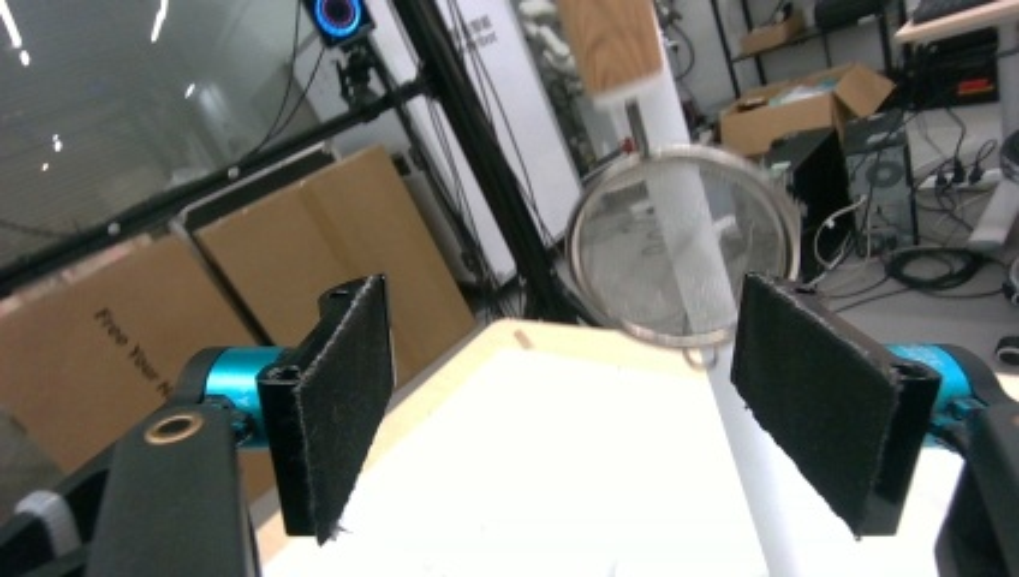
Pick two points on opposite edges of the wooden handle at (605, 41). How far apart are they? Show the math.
Real span ≈ 2.1 cm
Opposite edges: (572, 49), (656, 30)
Span in pixels = √((656 − 572)² + (49 − 30)²) = 86 px
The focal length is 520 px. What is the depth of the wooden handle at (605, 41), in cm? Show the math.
Depth = focal length × real span / span in pixels = 520 × 2.1 / 86 = 12.7 cm
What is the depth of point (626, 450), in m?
0.437
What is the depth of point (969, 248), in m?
1.291
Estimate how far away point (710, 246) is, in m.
0.167
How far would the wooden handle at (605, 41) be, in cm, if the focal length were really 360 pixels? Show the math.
Depth = focal length × real span / span in pixels = 360 × 2.1 / 86 = 8.8 cm
